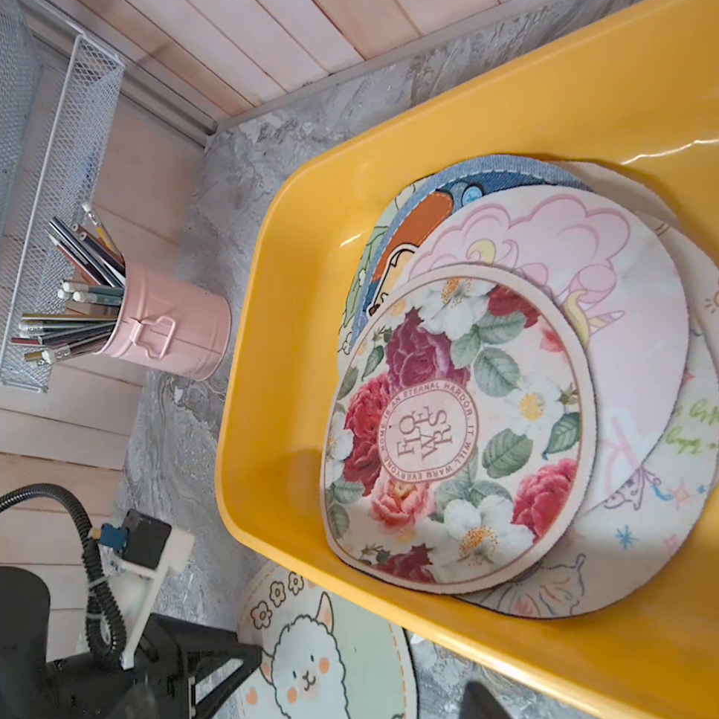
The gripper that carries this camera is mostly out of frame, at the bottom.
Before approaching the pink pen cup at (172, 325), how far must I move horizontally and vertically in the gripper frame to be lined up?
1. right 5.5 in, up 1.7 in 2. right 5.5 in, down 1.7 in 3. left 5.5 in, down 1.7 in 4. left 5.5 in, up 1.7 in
3
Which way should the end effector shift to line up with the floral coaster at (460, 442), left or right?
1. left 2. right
2
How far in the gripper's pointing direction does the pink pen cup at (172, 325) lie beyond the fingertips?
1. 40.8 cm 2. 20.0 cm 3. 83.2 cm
1
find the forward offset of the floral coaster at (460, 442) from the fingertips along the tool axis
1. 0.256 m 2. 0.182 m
2
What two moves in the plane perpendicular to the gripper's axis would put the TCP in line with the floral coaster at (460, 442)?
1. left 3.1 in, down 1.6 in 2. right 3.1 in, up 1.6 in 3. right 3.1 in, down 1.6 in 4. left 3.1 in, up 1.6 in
3
